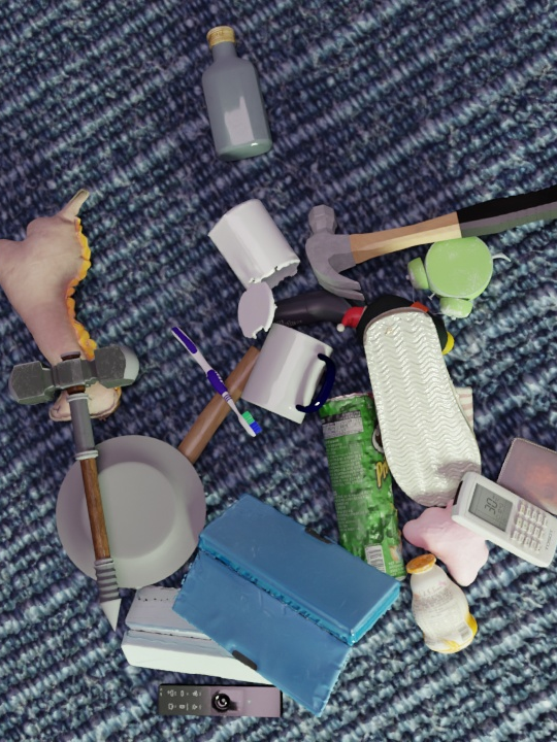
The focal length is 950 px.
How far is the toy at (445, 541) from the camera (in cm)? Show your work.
Edges: (406, 522), (474, 580)
Physical size ≈ 10.3 cm
Apparent size = √((474 - 406)² + (580 - 522)²) = 89 px
Depth = focal length · physical size / apparent size = 950 · 10.3 / 89 = 109.9 cm
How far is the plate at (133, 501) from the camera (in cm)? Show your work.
Edges: (130, 435), (130, 589)
Physical size ≈ 18.0 cm
Apparent size = 589 - 435 = 154 px
Depth = focal length · physical size / apparent size = 950 · 18.0 / 154 = 111.0 cm
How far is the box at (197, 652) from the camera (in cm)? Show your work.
Edges: (126, 661), (270, 682)
Physical size ≈ 17.2 cm
Apparent size = √((270 - 126)² + (682 - 661)²) = 146 px
Depth = focal length · physical size / apparent size = 950 · 17.2 / 146 = 111.9 cm
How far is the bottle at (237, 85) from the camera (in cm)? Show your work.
Edges: (216, 26), (246, 158)
Physical size ≈ 17.0 cm
Apparent size = √((246 - 216)² + (158 - 26)²) = 135 px
Depth = focal length · physical size / apparent size = 950 · 17.0 / 135 = 119.6 cm
